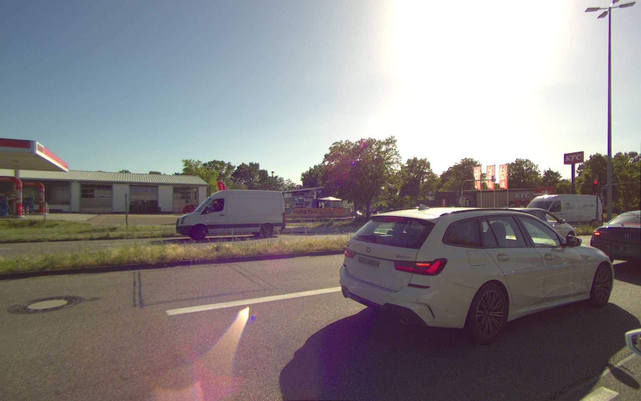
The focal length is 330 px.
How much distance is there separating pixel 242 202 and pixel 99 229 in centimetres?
1021

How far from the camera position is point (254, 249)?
30.0 ft

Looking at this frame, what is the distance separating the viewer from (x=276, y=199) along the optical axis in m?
19.1

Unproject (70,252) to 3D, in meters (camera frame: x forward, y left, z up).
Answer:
(7.57, 5.80, -1.10)

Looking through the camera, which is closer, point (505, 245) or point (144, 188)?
point (505, 245)

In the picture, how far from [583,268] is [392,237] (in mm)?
3193

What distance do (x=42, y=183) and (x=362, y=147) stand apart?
1702 inches

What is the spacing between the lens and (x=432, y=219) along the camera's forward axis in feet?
11.9

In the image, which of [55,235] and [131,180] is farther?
[131,180]

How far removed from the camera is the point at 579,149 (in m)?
77.8

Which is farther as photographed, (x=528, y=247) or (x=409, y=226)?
(x=528, y=247)

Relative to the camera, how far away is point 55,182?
45.1 metres

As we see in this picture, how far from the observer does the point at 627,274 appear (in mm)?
7308

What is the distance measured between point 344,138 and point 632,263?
27056 millimetres

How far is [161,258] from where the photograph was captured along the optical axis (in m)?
7.79

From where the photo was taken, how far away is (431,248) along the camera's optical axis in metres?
3.42

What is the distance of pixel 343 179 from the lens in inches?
1263

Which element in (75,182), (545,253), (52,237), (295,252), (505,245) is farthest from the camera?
(75,182)

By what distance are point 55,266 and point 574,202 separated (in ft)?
95.1

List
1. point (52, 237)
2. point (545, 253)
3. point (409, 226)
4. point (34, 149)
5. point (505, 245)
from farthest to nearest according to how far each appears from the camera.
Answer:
point (34, 149)
point (52, 237)
point (545, 253)
point (505, 245)
point (409, 226)

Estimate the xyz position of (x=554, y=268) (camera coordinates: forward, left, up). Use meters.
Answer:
(4.30, -3.03, -0.82)

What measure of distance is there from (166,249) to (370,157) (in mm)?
27084

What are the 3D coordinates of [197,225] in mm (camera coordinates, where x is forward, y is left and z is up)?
(16936, 6461, -1102)
